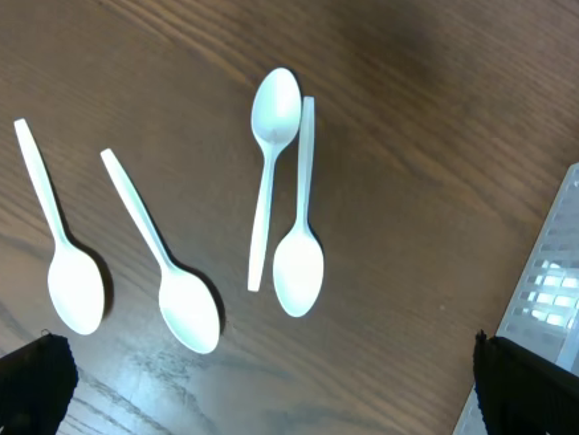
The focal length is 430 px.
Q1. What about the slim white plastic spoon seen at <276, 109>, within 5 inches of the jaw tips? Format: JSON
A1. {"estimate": false}

